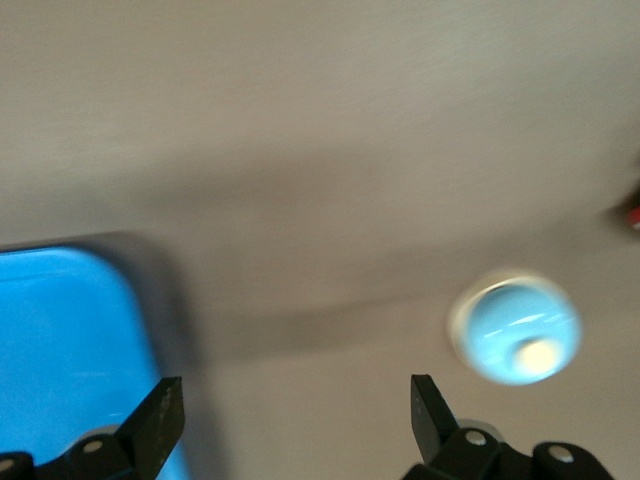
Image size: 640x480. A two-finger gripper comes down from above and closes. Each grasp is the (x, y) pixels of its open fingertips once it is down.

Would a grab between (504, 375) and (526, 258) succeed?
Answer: Yes

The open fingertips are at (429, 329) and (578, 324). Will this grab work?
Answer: Yes

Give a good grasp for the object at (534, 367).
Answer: [[451, 356], [563, 277]]

